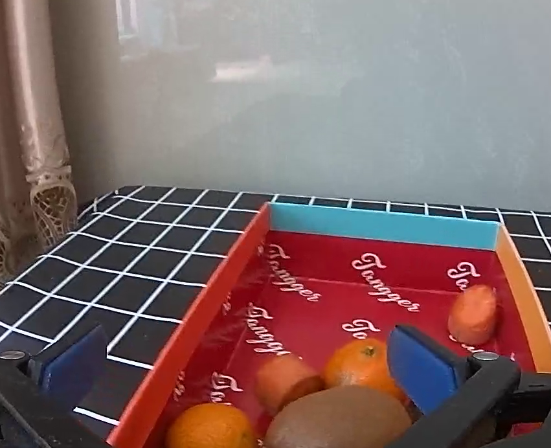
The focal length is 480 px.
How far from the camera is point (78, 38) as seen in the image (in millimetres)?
541

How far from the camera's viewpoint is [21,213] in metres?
0.548

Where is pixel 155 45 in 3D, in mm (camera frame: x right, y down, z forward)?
(-139, -208, 525)

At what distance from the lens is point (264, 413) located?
231 mm

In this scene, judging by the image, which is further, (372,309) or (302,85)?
(302,85)

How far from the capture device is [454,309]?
0.937ft

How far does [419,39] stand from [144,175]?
367 millimetres

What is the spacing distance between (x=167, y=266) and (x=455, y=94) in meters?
0.337

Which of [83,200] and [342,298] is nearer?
[342,298]

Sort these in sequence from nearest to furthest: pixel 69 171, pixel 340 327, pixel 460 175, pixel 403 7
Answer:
pixel 340 327, pixel 403 7, pixel 460 175, pixel 69 171

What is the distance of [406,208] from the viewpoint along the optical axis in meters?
0.475

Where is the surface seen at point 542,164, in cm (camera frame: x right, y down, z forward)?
(29.6, -6.3, 47.3)

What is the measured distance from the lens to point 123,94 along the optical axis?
55.9cm

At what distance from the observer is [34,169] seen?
0.531m

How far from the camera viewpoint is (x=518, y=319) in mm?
241

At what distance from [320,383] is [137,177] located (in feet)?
1.467

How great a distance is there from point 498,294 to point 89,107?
1.690 feet

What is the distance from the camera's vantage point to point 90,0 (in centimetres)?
51.8

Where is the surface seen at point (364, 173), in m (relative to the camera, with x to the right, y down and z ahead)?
(0.099, -0.056, 0.528)

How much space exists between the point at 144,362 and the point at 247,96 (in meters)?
0.343

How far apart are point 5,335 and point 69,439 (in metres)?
0.267

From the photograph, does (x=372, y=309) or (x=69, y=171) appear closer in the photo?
(x=372, y=309)

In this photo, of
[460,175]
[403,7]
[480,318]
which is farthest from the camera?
[460,175]
